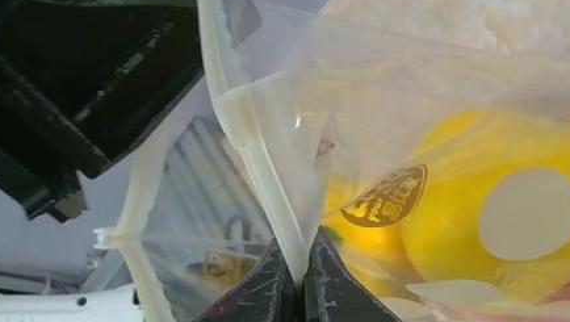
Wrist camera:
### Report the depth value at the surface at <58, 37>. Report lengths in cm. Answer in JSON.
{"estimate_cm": 18}

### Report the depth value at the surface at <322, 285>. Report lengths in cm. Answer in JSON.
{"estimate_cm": 10}

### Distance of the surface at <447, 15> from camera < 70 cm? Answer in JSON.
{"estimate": true}

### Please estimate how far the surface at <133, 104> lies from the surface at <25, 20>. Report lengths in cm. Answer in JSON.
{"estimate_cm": 5}

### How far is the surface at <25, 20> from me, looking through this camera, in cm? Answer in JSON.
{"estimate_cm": 17}

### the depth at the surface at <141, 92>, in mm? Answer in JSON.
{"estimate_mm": 207}

